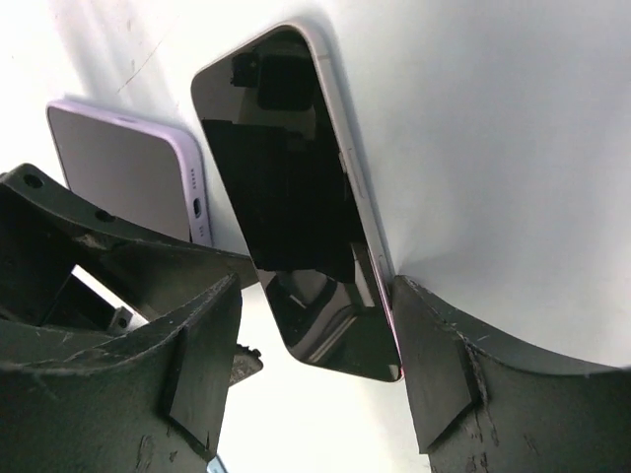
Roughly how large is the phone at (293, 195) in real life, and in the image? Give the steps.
Real size ≈ 14.4 cm
Endpoints: (250, 41), (344, 371)
Apparent size = sqrt((344 - 250)^2 + (371 - 41)^2) = 343 px
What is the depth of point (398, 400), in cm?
17.4
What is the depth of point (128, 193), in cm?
23.1
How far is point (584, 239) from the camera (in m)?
0.104
